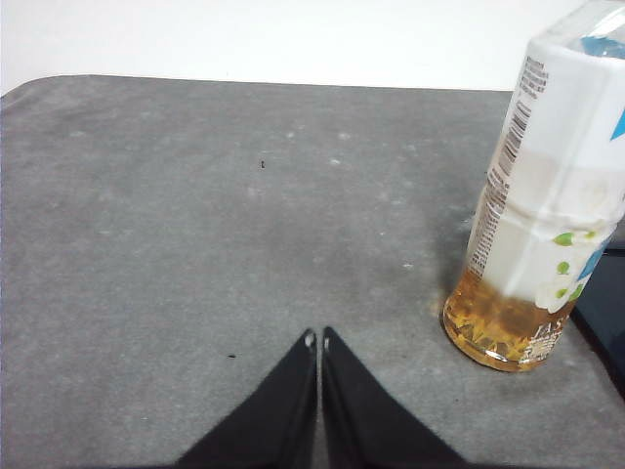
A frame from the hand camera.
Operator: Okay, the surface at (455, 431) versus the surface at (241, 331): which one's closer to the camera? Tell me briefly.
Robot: The surface at (455, 431) is nearer the lens.
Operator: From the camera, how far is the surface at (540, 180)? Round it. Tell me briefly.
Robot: Roughly 20 cm from the viewpoint.
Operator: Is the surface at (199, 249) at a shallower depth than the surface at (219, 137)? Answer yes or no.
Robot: yes
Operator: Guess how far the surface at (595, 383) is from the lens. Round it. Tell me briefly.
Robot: About 25 cm from the camera.
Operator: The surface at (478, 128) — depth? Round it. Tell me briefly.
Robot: That's 57 cm.
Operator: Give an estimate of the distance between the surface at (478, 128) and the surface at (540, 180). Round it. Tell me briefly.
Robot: Looks like 40 cm.
